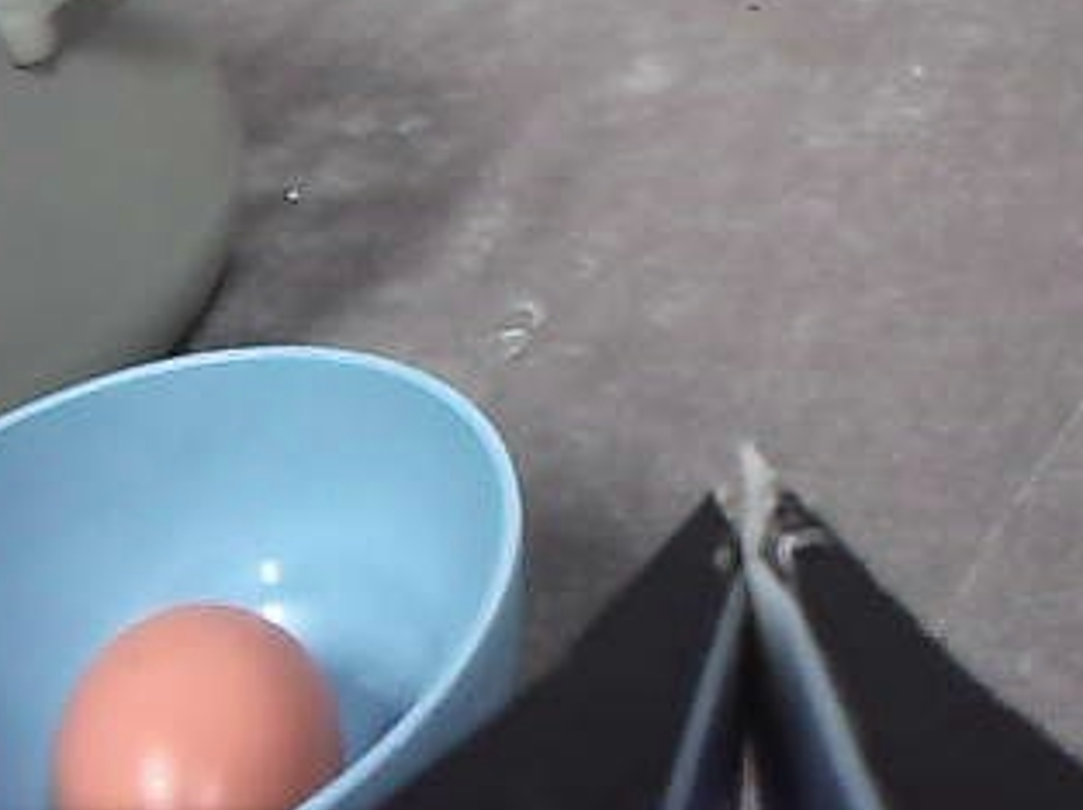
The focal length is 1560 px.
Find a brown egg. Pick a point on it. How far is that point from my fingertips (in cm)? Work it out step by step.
Where the fingertips would meet: at (753, 528), depth ≈ 13.4 cm
Brown egg: at (198, 718), depth ≈ 23.9 cm
Forward = object depth - fingertip depth = 23.9 - 13.4 = 10.5 cm
Right of the fingertips ≈ -8.5 cm
Down from the fingertips ≈ 4.9 cm
Total distance = √(forward² + right² + down²) = √(10.5² + (-8.5)² + 4.9²) = 14.4 cm
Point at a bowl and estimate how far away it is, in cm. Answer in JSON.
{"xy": [323, 489], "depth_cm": 29.1}
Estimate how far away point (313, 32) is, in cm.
55.9
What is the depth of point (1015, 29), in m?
0.489
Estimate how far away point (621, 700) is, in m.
0.092
